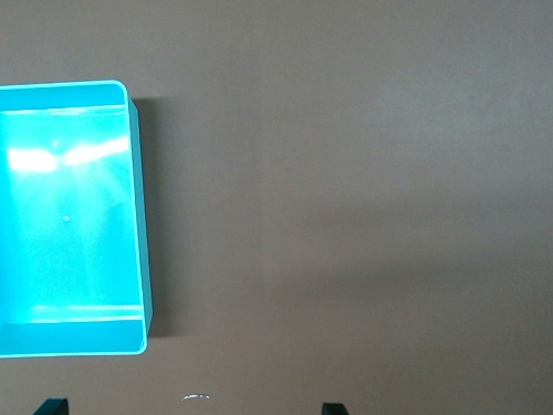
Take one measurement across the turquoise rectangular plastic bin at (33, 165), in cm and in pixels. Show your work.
True size ≈ 32.2 cm
Opposite edges: (23, 86), (43, 354)
Size in pixels = √((43 - 23)² + (354 - 86)²) = 269 px
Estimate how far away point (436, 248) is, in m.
0.607
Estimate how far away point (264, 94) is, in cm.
56.5
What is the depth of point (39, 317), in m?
0.631
